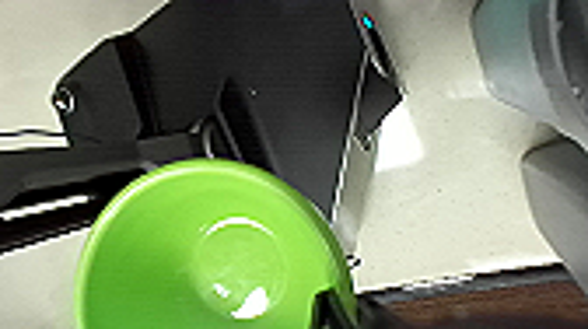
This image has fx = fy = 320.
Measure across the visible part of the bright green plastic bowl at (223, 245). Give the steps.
True span ≈ 12.4 cm
Edges: (85, 245), (337, 245)
Span in the image = 337 − 85 = 252 px
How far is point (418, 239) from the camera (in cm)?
73.3
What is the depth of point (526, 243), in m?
0.66
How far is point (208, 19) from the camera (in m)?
0.49
